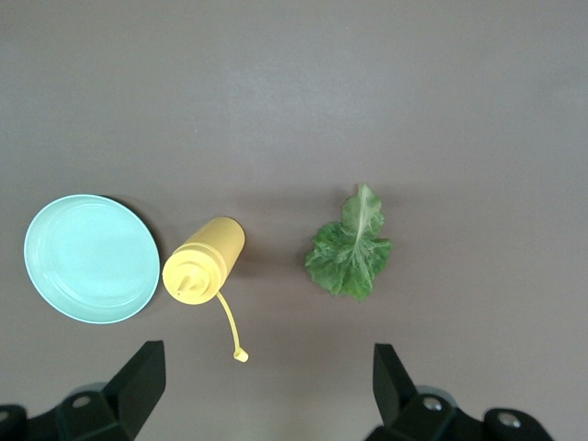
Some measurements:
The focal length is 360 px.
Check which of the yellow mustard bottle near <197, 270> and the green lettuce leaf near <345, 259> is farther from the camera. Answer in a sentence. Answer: The green lettuce leaf is more distant.
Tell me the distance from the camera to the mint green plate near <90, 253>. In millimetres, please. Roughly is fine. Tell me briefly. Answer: Around 534 mm.
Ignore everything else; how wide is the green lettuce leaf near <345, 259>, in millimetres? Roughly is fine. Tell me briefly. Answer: Approximately 137 mm.
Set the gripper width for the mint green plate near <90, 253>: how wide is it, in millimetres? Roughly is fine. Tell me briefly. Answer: Approximately 201 mm.
